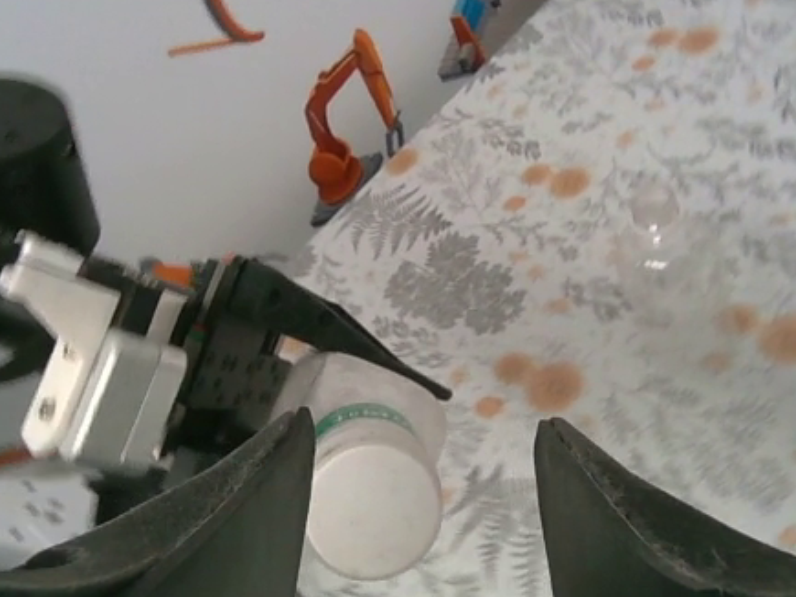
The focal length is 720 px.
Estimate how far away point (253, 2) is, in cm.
72.2
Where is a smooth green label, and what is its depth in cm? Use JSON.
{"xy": [359, 411], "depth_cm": 22.7}
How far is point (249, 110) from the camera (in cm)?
77.1
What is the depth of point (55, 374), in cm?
21.8
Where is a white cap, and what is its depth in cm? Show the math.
Location: (376, 511)
Endpoints: (365, 580), (389, 424)
Apparent span = sqrt((389 - 365)^2 + (580 - 424)^2) = 158 px
Actual span: about 4.2 cm
Distance from the camera = focal length * actual span / apparent span = 720 * 4.2 / 158 = 19.1 cm
